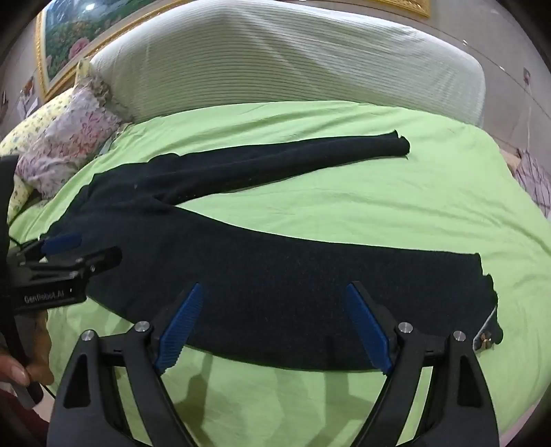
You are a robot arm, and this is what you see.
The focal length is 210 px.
sensor-to-spot at pixel (x=148, y=99) distance	18.8 in
the spot at pixel (x=426, y=307) z-depth	5.6 in
nearer item, the spot at pixel (x=208, y=390) vs the spot at pixel (x=200, y=267)	The spot at pixel (x=208, y=390)
the spot at pixel (x=332, y=226) camera depth	8.0 in
more distant: the spot at pixel (x=364, y=181) or the spot at pixel (x=210, y=351)	The spot at pixel (x=364, y=181)
3D dist the spot at pixel (x=332, y=226) to the spot at pixel (x=200, y=267)	5.3 in
